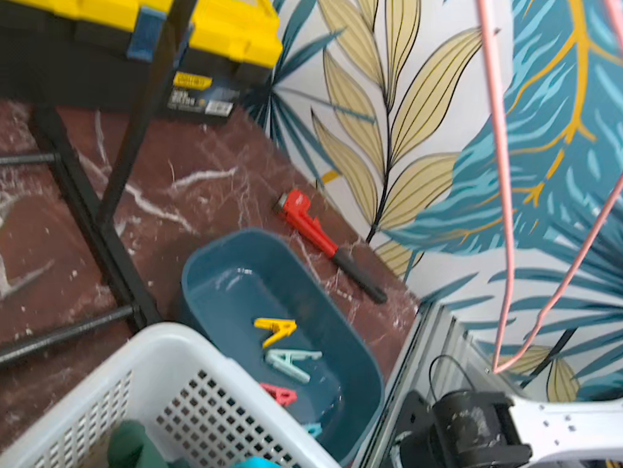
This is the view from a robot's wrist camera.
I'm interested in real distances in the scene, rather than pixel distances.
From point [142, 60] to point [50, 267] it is 0.25 m.
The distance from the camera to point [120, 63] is 0.49 m.
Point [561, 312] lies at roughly 0.69 m from the camera.
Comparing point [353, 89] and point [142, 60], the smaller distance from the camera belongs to point [142, 60].
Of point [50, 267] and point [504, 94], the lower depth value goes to point [50, 267].
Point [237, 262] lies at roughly 0.52 m from the camera.
